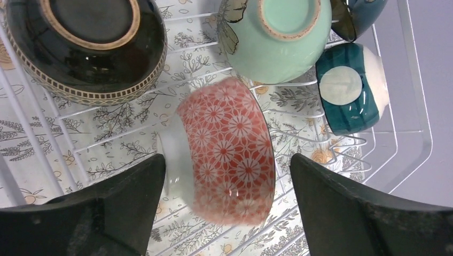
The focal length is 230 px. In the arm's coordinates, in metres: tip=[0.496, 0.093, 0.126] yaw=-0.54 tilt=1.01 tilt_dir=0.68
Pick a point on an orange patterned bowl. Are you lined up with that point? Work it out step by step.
Orange patterned bowl: pixel (214, 144)
Going straight down, the gripper lands at: (227, 158)
Offset right in the image: about -0.016 m
Offset up in the image: about 0.010 m
Image right, in the arm's axes = (cos(yaw), sin(yaw)) = (cos(-0.54), sin(-0.54)) = (0.858, -0.514)
Image up, in the arm's axes = (-sin(yaw), cos(yaw)) = (0.514, 0.858)
Move = offset right * image right + offset up * image up = -0.016 * (0.858, -0.514) + 0.010 * (0.514, 0.858) = (-0.009, 0.017) m
Target = tip + move = (0.496, 0.093) + (-0.009, 0.017) = (0.487, 0.110) m
Distance to move = sqrt((-0.009)^2 + 0.017^2) = 0.019 m
Lined up (within 0.02 m)? 0.019 < 0.02, so yes
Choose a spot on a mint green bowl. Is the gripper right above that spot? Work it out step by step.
Mint green bowl: pixel (274, 31)
Going straight down, the gripper lands at: (227, 158)
Offset right in the image: about 0.051 m
Offset up in the image: about 0.101 m
Image right, in the arm's axes = (cos(yaw), sin(yaw)) = (cos(-0.54), sin(-0.54)) = (0.858, -0.514)
Image up, in the arm's axes = (-sin(yaw), cos(yaw)) = (0.514, 0.858)
Move = offset right * image right + offset up * image up = 0.051 * (0.858, -0.514) + 0.101 * (0.514, 0.858) = (0.096, 0.060) m
Target = tip + move = (0.496, 0.093) + (0.096, 0.060) = (0.592, 0.153) m
Distance to move = sqrt(0.096^2 + 0.060^2) = 0.113 m
Lined up (within 0.02 m)? 0.113 >= 0.02, so no
